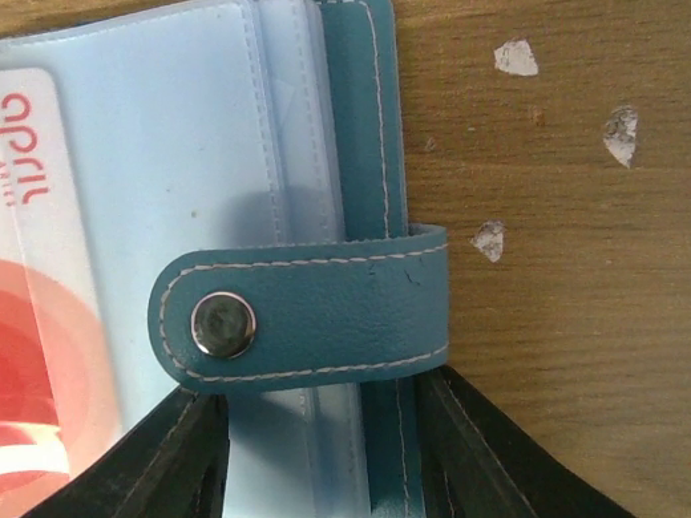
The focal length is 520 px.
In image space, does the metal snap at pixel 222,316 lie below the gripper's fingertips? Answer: nope
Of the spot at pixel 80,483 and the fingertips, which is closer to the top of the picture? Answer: the fingertips
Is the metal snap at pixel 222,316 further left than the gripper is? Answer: yep
